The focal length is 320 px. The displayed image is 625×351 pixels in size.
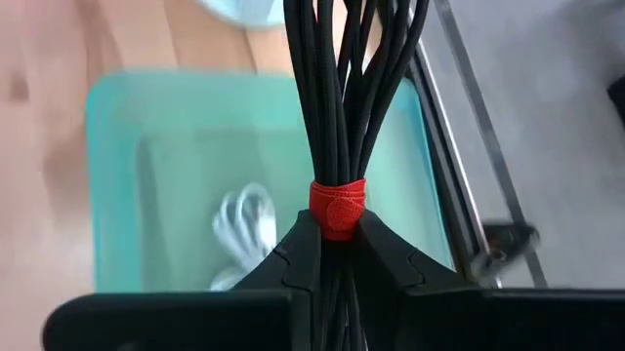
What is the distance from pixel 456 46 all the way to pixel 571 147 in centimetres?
88.6

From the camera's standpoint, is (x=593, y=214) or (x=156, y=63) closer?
(x=156, y=63)

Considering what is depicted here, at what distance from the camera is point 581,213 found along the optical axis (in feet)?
5.561

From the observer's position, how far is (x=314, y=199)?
9.6 cm

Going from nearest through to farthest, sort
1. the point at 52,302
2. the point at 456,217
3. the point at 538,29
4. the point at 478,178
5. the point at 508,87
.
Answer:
the point at 52,302
the point at 456,217
the point at 478,178
the point at 508,87
the point at 538,29

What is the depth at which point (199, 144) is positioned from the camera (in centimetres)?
22.1

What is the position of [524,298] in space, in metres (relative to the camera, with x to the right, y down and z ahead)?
(0.024, 0.014, 0.035)

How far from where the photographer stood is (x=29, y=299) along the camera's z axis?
17.5cm

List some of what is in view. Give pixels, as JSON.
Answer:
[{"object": "black cable coil", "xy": [344, 107]}, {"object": "white cable", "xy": [242, 226]}]

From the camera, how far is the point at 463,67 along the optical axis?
161.7cm

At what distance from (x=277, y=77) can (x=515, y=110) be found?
1.830 m

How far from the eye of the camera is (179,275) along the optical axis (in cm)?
20.1

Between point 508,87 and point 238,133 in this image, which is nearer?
point 238,133

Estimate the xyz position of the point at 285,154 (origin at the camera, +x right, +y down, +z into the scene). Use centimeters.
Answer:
(-1.9, -1.4, 24.0)

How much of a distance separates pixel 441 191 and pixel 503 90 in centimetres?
174.6

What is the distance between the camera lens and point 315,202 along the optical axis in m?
0.096

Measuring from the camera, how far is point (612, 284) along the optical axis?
1667mm

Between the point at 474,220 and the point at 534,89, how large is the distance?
192.8 cm
